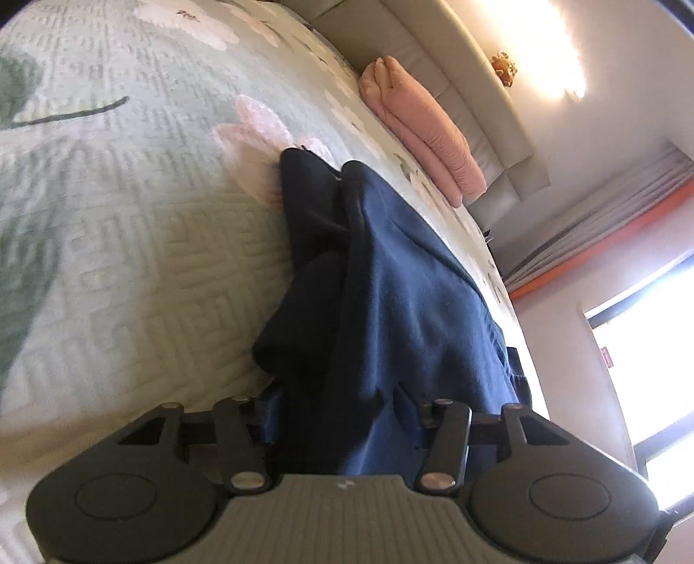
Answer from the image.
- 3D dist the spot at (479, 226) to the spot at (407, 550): 214 cm
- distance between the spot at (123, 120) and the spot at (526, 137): 202 cm
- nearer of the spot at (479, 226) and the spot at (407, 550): The spot at (407, 550)
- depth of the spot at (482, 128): 147 cm
